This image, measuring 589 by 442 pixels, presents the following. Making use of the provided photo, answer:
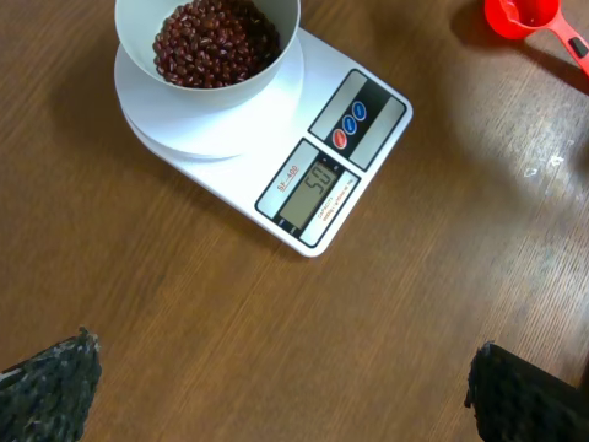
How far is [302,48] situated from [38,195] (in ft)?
0.796

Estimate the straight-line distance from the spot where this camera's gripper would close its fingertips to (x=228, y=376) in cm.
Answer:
21.7

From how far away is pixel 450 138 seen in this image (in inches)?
13.26

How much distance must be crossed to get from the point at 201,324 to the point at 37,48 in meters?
0.279

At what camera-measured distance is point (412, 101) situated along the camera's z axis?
0.343 metres

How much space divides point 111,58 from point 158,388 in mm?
275

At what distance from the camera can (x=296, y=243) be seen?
29.6cm

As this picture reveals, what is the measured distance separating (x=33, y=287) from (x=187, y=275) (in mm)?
117

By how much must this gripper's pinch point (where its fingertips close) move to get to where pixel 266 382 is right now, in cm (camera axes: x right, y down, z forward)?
(-1.9, 8.4, 19.6)

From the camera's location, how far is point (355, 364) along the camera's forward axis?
0.971 ft

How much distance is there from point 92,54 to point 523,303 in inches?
16.25

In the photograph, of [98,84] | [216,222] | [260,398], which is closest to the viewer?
[260,398]

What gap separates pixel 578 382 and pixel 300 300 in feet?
0.722

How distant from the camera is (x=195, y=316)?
299 mm

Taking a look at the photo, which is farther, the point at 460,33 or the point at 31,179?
the point at 460,33

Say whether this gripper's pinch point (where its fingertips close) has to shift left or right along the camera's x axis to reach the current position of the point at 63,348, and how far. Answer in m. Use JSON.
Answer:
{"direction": "left", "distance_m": 0.047}

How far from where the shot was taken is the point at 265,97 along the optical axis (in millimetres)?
294

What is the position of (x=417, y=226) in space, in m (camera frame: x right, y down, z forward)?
(0.098, 0.004, 0.320)

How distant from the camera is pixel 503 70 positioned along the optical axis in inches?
13.86

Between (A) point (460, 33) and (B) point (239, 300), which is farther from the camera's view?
(A) point (460, 33)

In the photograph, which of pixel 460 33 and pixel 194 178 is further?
pixel 460 33

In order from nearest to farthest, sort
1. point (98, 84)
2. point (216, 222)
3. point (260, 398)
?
1. point (260, 398)
2. point (216, 222)
3. point (98, 84)

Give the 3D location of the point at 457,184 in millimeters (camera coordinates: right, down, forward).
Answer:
(134, -30, 328)

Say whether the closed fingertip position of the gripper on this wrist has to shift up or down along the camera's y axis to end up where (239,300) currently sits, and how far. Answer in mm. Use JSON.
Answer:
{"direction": "down", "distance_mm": 26}

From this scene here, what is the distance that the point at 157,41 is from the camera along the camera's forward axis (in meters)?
0.293

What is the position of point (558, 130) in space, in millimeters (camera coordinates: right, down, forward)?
(227, -78, 342)

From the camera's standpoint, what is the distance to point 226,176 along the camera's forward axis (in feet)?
0.975
